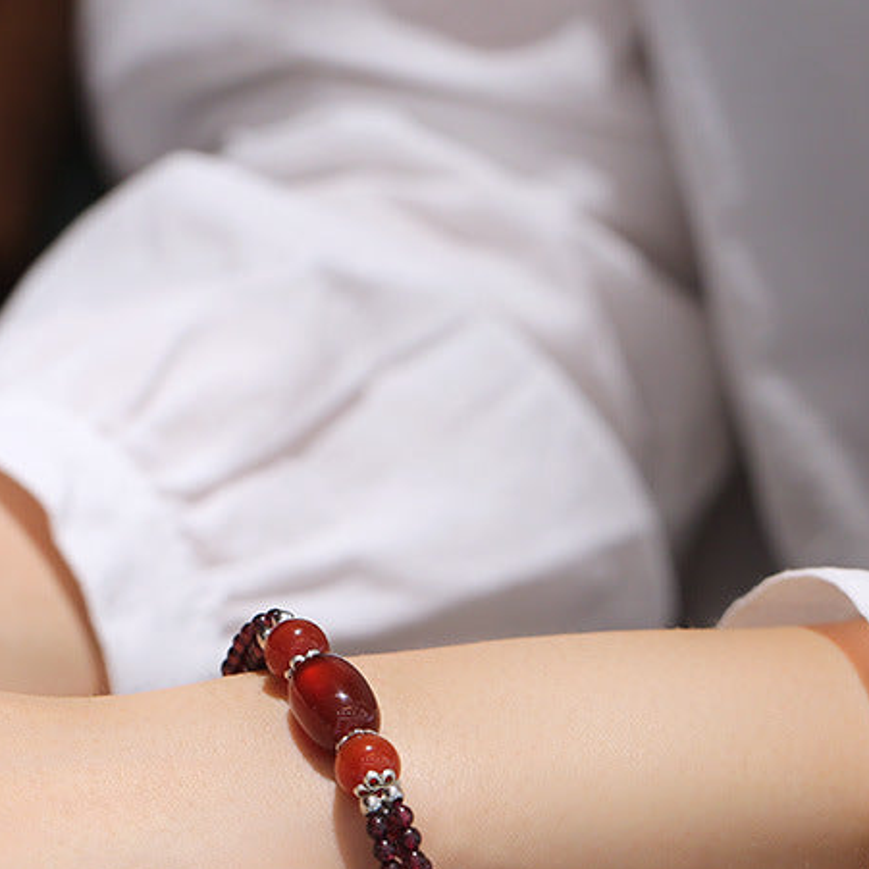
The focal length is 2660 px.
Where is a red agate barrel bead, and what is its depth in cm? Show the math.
Location: (332, 700)
Endpoints: (303, 663), (355, 731)
Span in the image = sqrt((355 - 303)**2 + (731 - 663)**2) = 86 px
True span ~ 1.2 cm
Depth = focal length * true span / span in the image = 2660 * 1.2 / 86 = 37.1 cm
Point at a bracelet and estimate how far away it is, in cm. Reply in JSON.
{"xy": [392, 842], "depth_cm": 36.6}
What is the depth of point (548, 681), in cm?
39.3
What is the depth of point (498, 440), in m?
0.494
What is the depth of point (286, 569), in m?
0.474
